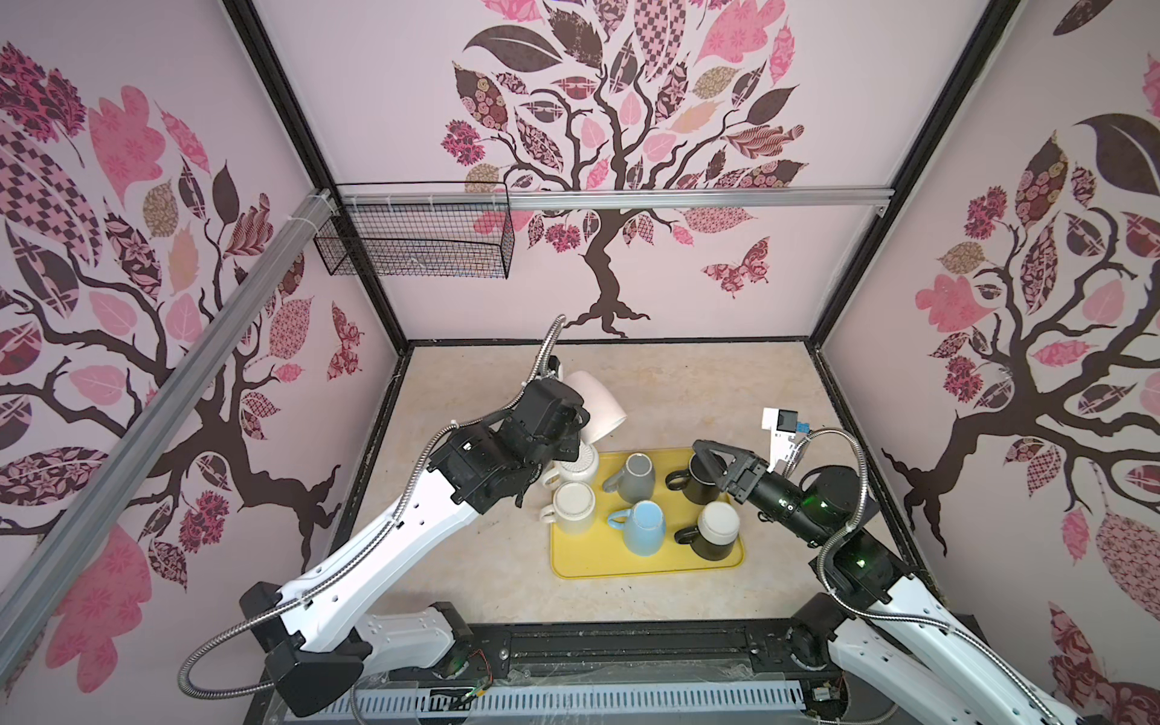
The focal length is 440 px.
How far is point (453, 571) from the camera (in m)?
0.850
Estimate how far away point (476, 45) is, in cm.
74.3
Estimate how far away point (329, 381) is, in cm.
94.4
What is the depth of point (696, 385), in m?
1.143
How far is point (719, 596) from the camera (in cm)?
81.9
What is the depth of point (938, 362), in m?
0.845
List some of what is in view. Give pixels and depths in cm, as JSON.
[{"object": "white mug red interior", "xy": [572, 502], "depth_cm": 85.1}, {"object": "black mug white base", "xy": [716, 532], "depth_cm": 78.9}, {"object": "grey mug", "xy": [634, 484], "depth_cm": 88.0}, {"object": "black wire basket", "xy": [399, 224], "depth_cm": 96.0}]
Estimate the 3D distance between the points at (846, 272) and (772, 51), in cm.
56.1
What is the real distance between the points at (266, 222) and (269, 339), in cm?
20.1
